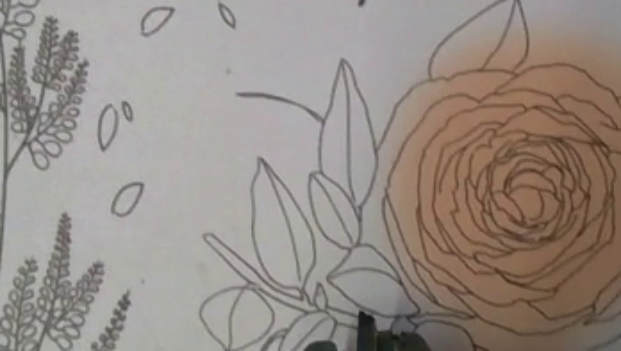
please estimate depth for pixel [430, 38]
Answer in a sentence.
From where the picture was taken, pixel [430, 38] is about 102 mm away.
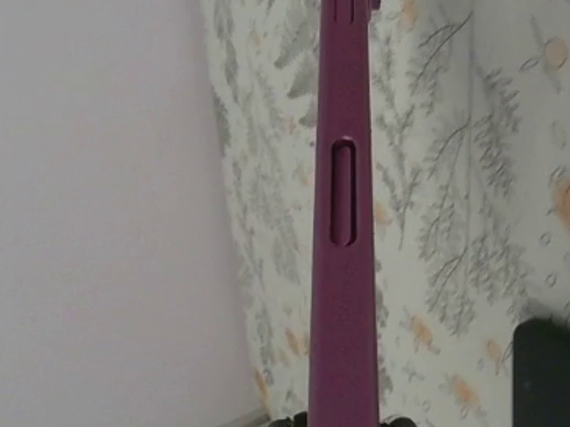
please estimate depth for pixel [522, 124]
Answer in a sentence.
From where the picture was taken, pixel [522, 124] is about 225 mm away.
